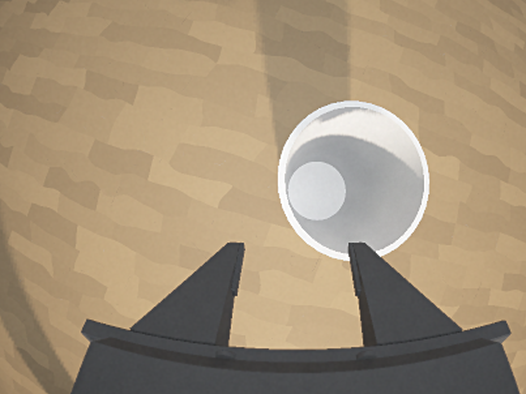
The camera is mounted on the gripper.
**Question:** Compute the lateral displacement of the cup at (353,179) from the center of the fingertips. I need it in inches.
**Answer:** 1.7 inches to the right, roughly.

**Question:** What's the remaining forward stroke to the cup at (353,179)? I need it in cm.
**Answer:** Looks like 10.8 centimeters.

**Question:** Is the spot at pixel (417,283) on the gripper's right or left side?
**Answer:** Should be right.

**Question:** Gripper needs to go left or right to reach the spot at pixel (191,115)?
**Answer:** From what I can see, left.

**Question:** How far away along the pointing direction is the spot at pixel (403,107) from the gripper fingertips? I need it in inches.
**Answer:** Around 6.9 inches to go.

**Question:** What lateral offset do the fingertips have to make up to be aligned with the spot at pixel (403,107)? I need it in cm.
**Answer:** About 10.3 centimeters to the right.

